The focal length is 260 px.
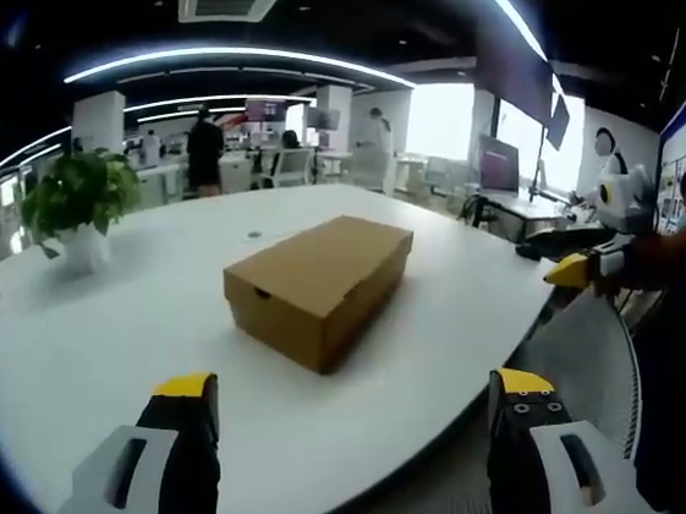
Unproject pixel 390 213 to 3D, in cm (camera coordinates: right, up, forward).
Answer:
(17.1, 15.7, 91.1)

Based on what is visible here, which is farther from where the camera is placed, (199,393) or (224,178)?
(224,178)

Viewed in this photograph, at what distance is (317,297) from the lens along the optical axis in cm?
26.5

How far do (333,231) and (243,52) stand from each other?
14.715 feet

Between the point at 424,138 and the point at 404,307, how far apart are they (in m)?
5.601

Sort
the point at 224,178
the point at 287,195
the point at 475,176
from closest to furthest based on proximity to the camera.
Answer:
the point at 287,195 < the point at 224,178 < the point at 475,176

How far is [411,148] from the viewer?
534.2 centimetres

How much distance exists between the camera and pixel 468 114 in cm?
416.9

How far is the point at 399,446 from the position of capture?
0.197m

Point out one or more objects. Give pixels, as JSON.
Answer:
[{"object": "white table", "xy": [100, 337]}]

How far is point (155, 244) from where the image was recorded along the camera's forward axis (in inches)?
22.71

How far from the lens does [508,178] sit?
94.5cm

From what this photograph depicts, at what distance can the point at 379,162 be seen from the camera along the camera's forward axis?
3.409 metres

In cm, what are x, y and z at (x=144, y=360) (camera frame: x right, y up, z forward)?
(-26.8, -13.6, 25.0)

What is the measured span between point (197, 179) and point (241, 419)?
2.949 meters

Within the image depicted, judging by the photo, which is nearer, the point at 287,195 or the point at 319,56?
the point at 287,195

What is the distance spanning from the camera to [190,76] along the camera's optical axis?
12.324 feet

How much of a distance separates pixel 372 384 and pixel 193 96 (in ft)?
22.513
